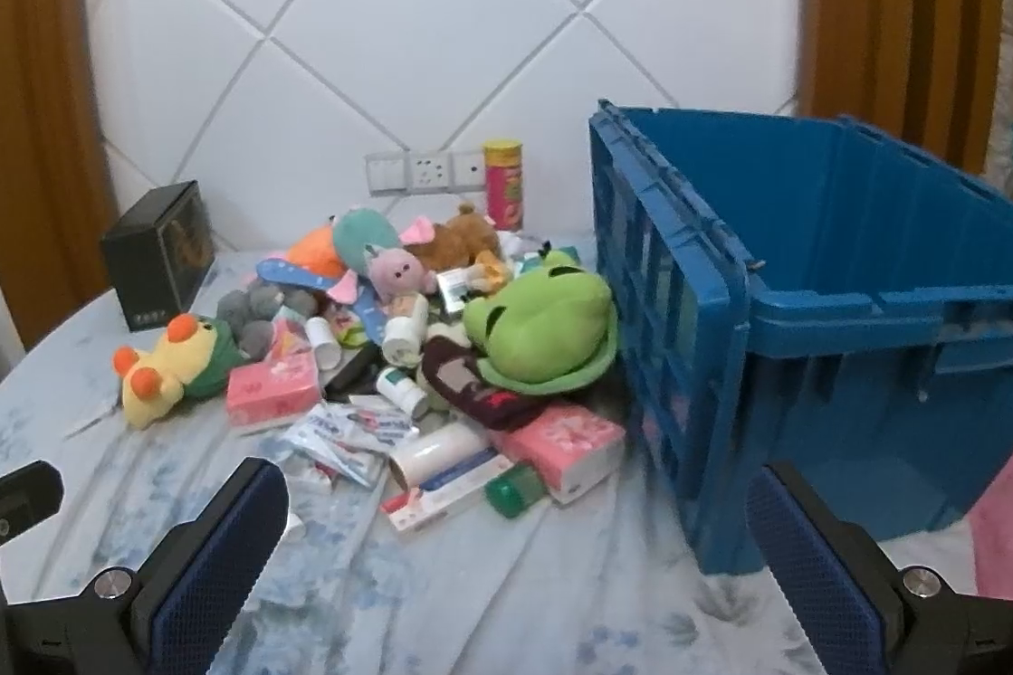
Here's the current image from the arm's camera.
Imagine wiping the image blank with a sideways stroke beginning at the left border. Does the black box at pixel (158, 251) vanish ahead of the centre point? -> yes
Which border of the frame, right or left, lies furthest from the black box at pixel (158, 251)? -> right
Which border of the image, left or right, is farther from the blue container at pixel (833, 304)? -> left
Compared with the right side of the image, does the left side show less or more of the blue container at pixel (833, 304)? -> less
